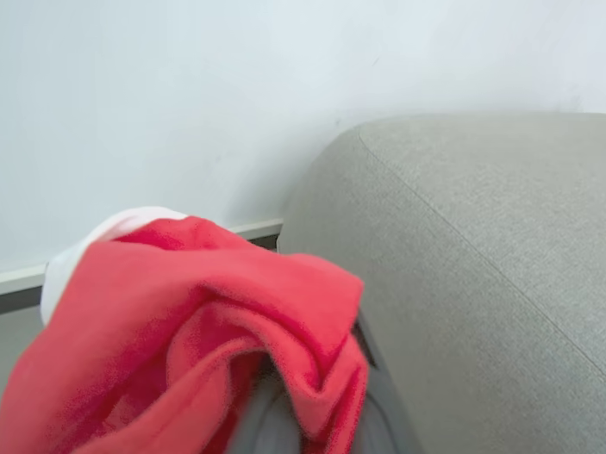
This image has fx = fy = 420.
**Quick one: how much further out is the point at (68, 69) than the point at (247, 336)?**
~34.1 cm

**Quick one: depth of the point at (13, 138)?**
~43.0 cm

**I'd like the distance from the camera to the point at (585, 63).**
~100.7 cm

**How far does the point at (164, 129) lie from the point of view of this shot?**
~52.3 cm

**How much distance lies between the point at (247, 336) and the point at (30, 164), point to point?**
~47.9 cm

